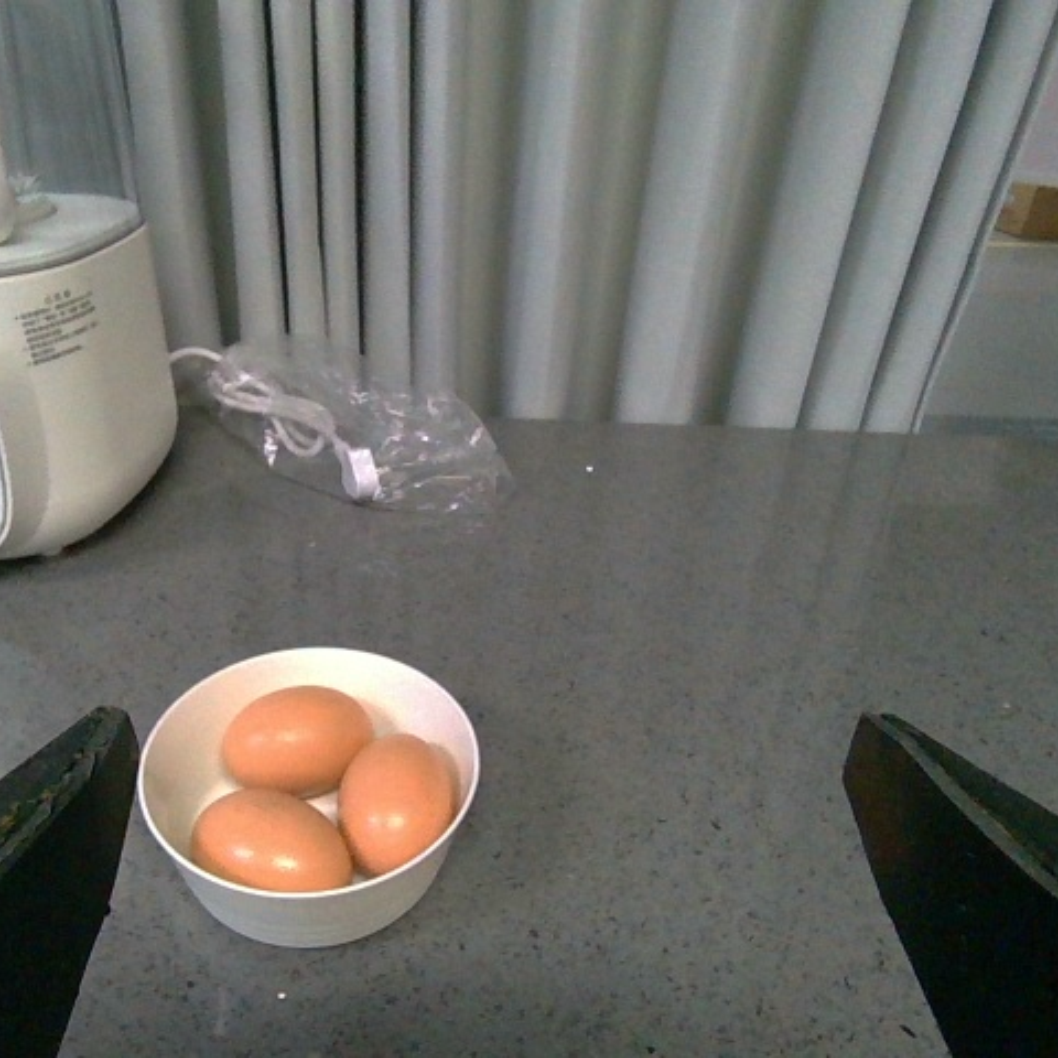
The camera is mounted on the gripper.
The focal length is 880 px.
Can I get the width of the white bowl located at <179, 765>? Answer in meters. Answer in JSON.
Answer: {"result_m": 0.117}
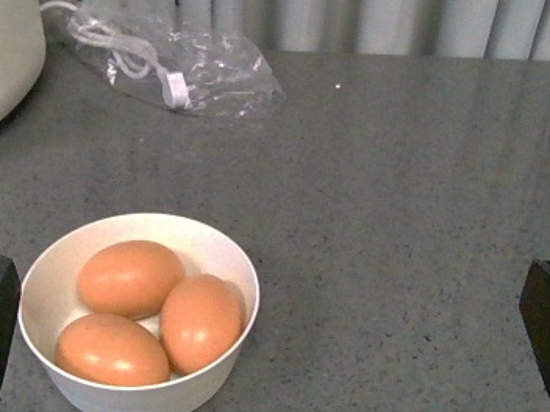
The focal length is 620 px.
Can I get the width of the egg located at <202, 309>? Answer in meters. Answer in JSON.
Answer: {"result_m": 0.044}
